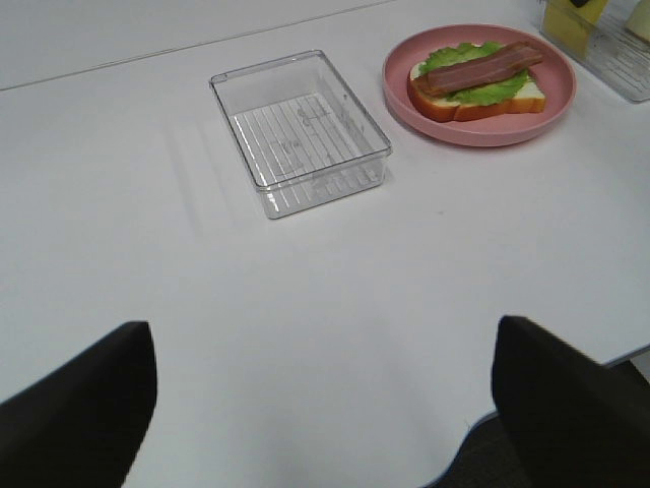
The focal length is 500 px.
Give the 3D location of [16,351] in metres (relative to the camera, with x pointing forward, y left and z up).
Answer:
(0.396, 0.240, -0.101)

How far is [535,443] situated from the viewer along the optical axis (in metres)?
0.102

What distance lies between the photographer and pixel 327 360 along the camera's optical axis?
38.0cm

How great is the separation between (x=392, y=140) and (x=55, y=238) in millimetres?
348

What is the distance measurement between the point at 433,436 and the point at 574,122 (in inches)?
15.03

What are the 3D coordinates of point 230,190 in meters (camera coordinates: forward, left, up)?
(0.502, 0.093, 0.031)

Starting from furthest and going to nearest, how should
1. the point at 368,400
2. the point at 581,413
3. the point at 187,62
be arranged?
the point at 187,62 → the point at 368,400 → the point at 581,413

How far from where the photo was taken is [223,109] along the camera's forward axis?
0.524 m

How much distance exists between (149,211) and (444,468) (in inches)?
13.36

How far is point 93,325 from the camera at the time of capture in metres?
0.408

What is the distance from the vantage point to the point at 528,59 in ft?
1.848

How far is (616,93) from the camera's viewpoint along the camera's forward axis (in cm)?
57.8

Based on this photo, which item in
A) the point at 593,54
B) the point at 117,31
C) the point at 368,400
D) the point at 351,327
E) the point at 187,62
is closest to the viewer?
the point at 368,400

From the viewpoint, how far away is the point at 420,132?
1.803 feet

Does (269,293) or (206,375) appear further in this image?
(269,293)

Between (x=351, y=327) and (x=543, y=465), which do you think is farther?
(x=351, y=327)

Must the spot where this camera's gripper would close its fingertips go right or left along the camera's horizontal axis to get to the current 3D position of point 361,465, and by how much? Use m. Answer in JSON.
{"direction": "right", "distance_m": 0.025}

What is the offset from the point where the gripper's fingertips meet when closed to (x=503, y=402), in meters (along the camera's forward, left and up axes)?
(-0.005, -0.041, -0.010)

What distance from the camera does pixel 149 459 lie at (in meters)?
0.340

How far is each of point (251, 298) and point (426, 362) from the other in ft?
0.490

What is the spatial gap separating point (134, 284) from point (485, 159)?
0.360 metres

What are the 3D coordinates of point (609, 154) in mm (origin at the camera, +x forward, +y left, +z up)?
(514, -291, 69)

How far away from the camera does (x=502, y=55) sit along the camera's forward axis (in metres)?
0.569

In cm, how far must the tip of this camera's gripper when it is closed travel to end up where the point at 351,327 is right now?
28.2

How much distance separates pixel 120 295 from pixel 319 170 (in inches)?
7.92

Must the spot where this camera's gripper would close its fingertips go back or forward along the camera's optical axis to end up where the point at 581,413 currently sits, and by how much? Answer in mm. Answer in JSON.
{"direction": "back", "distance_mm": 35}

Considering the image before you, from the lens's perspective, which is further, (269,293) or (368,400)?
(269,293)
